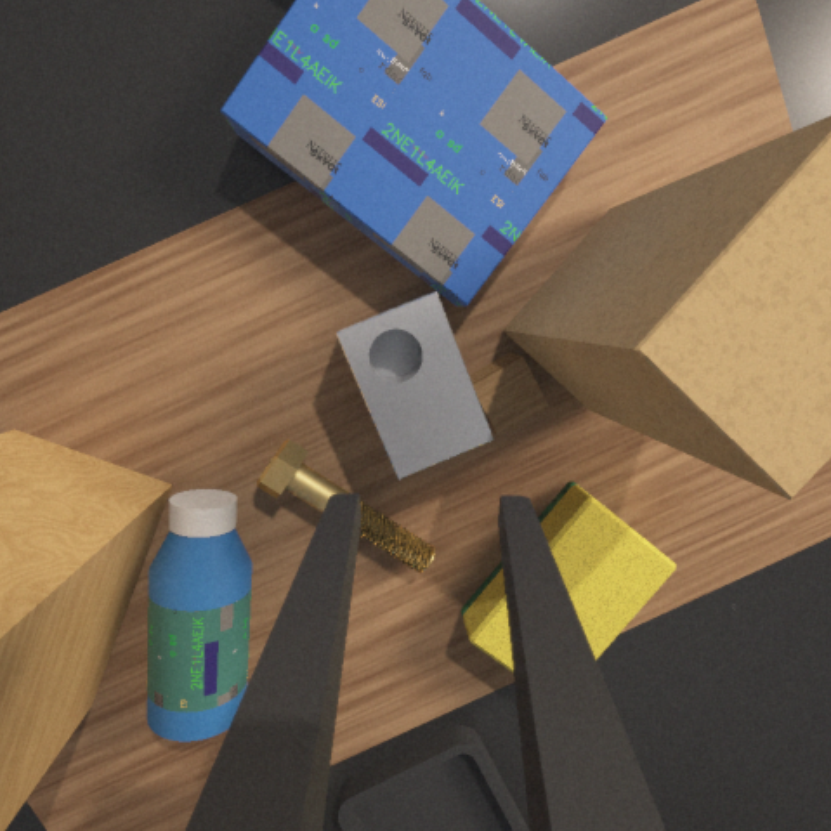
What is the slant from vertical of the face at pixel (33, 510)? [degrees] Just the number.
0
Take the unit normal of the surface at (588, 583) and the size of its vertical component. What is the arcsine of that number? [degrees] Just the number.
90
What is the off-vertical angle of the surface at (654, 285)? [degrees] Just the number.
0
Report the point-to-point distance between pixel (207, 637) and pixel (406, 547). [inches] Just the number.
4
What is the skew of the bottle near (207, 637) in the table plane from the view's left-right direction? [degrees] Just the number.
85
